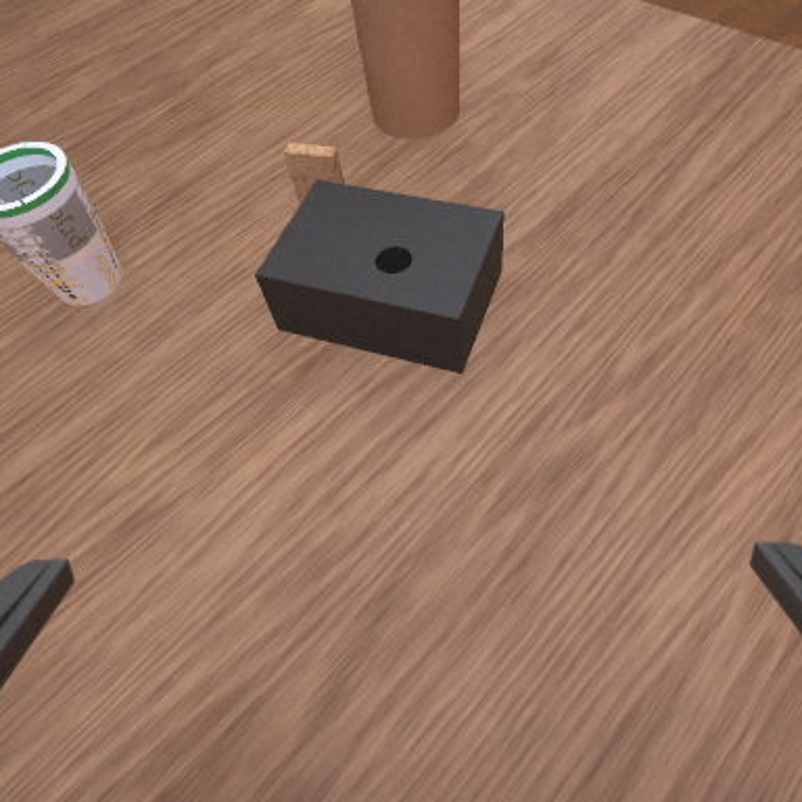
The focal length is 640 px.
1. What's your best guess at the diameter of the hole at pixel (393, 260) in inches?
0.7
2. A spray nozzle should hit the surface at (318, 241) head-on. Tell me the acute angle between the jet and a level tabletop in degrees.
90
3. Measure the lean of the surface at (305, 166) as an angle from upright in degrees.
0
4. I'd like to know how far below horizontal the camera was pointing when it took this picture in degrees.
57
